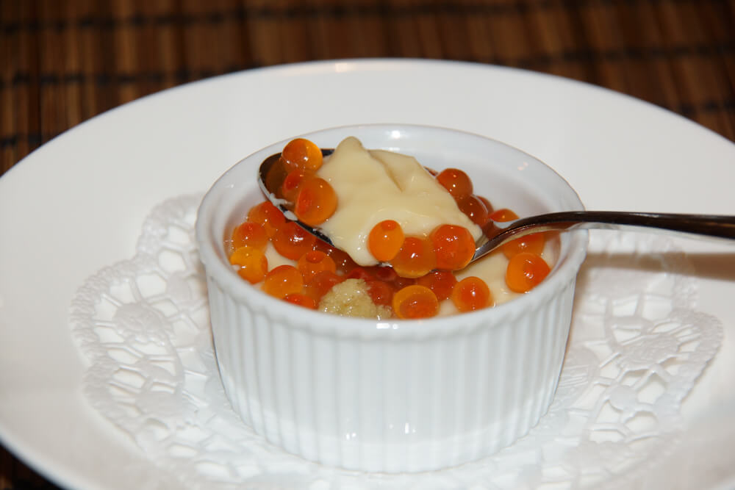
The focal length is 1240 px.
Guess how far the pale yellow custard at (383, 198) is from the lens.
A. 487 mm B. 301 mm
B. 301 mm
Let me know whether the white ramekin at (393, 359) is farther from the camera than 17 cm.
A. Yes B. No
A. Yes
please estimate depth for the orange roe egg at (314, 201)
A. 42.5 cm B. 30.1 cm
B. 30.1 cm
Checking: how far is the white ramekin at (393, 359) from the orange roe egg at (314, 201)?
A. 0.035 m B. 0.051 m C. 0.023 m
B. 0.051 m
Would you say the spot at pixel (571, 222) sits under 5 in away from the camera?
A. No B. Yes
A. No
